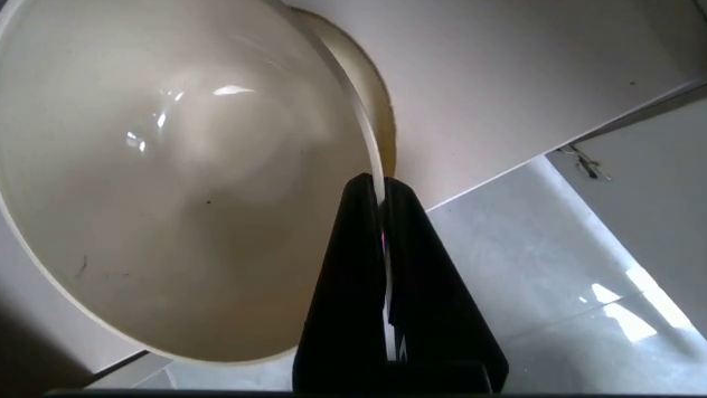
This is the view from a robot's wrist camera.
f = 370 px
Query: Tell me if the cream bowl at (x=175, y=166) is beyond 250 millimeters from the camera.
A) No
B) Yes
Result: A
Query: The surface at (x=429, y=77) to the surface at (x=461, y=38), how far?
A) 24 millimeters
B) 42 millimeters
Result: A
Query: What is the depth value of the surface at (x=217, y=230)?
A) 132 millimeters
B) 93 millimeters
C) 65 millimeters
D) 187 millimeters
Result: D
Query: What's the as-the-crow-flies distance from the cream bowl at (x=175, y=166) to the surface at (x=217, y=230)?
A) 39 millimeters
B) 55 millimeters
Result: A
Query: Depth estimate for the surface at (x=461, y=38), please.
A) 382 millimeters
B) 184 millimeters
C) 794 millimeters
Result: B
